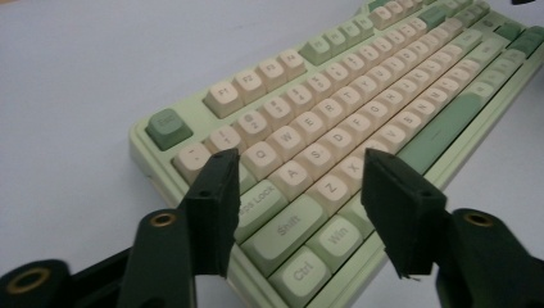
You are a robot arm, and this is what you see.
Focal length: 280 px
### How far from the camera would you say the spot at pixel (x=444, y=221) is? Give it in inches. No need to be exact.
3 inches

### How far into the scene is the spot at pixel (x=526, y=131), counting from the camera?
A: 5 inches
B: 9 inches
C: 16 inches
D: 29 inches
B

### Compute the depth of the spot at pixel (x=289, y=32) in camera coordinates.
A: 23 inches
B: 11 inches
B

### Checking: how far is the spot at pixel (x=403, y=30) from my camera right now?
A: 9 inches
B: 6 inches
A

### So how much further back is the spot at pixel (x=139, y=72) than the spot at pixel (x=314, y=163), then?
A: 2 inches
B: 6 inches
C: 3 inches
C

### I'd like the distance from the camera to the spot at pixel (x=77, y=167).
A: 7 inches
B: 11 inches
A

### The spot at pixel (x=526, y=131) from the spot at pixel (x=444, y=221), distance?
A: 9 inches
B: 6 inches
A

